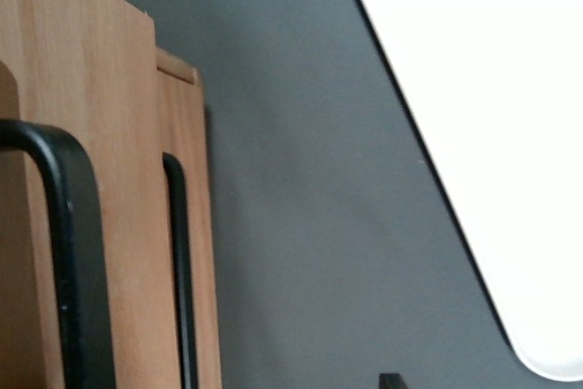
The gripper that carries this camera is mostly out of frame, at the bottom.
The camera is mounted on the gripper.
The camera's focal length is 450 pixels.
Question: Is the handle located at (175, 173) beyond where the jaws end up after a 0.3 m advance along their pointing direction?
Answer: No

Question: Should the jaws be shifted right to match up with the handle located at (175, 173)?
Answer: No

